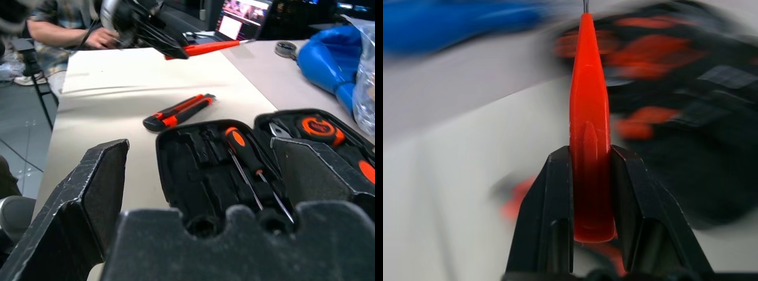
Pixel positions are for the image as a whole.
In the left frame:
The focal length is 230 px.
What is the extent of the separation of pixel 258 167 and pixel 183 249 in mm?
258

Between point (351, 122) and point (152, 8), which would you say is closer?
point (152, 8)

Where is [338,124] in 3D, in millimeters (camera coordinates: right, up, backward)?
(240, 22, -354)

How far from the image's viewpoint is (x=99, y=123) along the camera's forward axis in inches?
14.77

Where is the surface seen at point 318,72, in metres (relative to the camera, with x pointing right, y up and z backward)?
(0.272, 0.134, -0.464)

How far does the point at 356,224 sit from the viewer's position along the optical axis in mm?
49

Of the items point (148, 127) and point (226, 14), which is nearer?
point (148, 127)

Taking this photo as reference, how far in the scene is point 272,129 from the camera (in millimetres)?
349

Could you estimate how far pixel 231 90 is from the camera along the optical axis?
1.565 feet

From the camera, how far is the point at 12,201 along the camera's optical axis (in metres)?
0.38

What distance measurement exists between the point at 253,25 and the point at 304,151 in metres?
0.89

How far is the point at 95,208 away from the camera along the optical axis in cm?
6.3

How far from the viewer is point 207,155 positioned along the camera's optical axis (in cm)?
30.9

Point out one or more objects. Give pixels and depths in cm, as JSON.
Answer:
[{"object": "person", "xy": [65, 30], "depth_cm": 88.9}]

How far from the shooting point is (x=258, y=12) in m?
0.81

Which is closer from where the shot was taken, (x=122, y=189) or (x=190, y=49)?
(x=122, y=189)

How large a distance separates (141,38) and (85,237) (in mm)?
308

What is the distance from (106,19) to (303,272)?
1.123 ft
